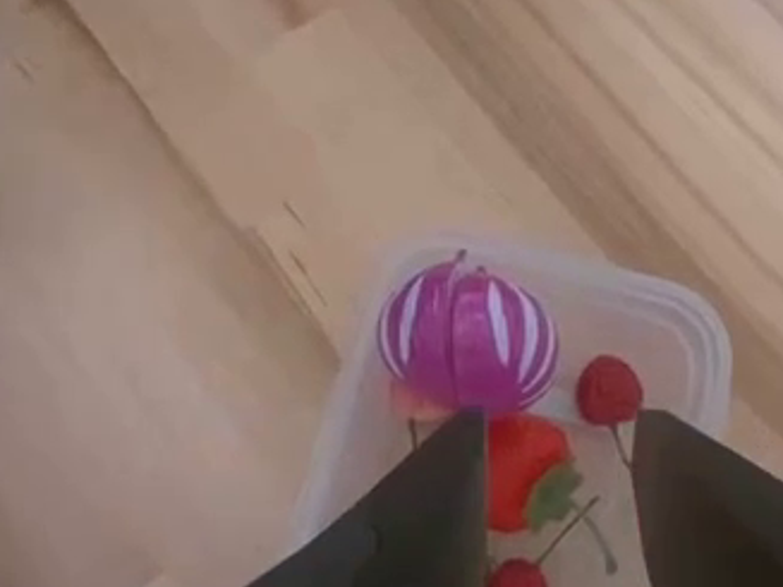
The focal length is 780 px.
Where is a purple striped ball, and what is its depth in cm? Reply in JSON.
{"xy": [465, 336], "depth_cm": 22.4}
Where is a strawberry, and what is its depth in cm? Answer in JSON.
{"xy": [527, 463], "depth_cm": 25.8}
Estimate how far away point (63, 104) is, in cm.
32.1
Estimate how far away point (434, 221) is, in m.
0.321
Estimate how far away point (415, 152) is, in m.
0.330
